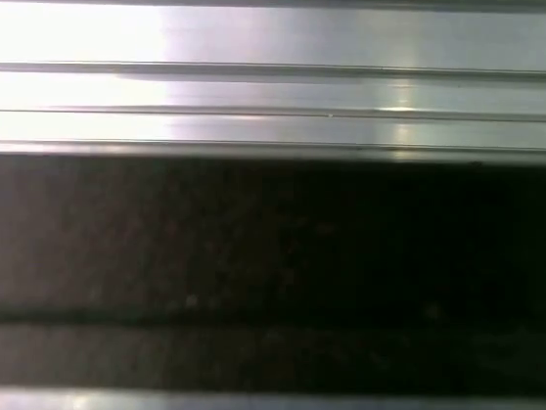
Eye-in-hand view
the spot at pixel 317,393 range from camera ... 160mm
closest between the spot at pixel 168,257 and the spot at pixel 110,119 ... the spot at pixel 168,257
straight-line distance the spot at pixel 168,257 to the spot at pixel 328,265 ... 68mm
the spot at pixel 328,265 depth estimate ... 164mm
